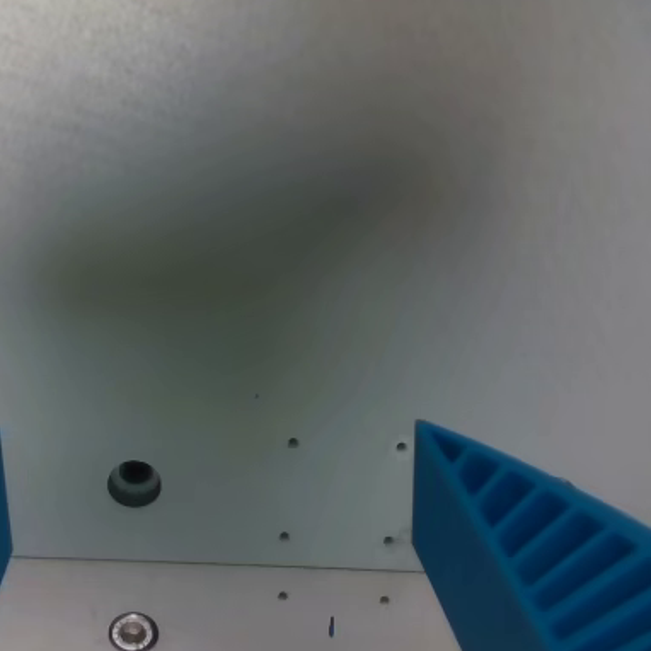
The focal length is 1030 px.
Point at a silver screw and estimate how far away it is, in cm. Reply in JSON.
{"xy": [135, 633], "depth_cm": 31.8}
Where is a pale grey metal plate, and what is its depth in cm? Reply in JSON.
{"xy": [212, 213], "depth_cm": 26.3}
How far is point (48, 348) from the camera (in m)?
0.278
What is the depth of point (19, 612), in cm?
31.4
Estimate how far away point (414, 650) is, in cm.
32.2
